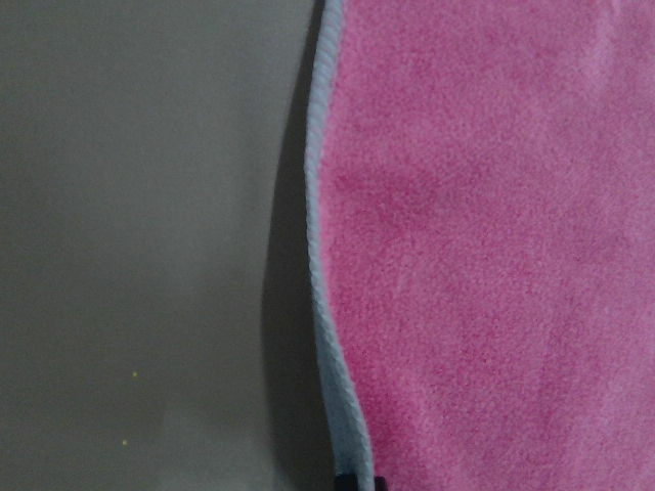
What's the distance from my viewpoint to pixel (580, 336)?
19.6 centimetres.

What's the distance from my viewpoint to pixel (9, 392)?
12.8 centimetres.

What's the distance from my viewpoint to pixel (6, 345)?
12.7 centimetres.

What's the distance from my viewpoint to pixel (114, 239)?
13.5 centimetres.

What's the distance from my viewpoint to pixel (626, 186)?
20.2 centimetres.

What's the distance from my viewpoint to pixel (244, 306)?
15.0 centimetres.

